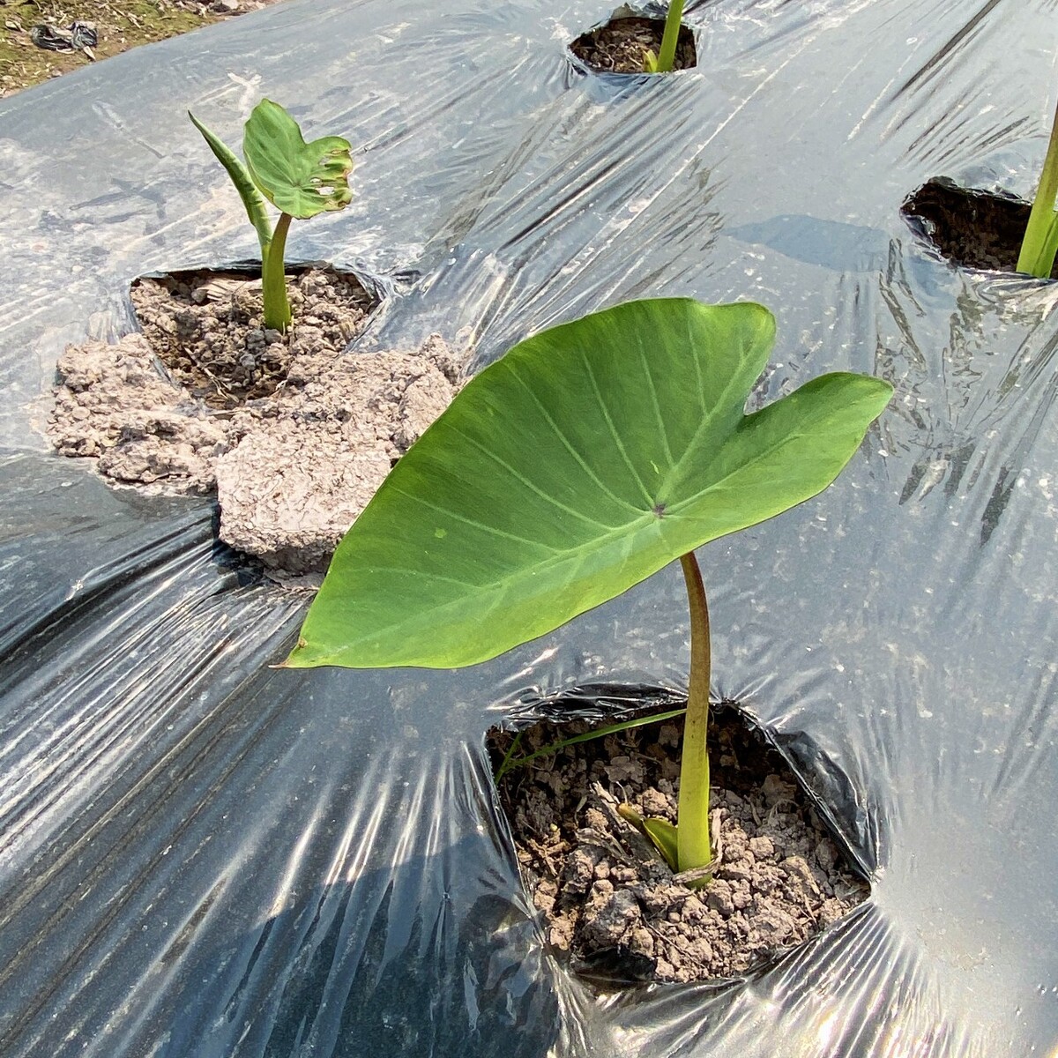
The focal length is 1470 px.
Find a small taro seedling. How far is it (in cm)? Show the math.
Pixel: (586, 497)
Opposite edges: (286, 662), (878, 379)
Size in the image = √((878 - 286)² + (662 - 379)²) = 656 px
True size ≈ 21.0 cm
Distance = focal length · true size / size in the image = 1470 · 21.0 / 656 = 47.1 cm
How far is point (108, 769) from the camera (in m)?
0.565
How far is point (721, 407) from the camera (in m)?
0.490
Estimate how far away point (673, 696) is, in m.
0.608
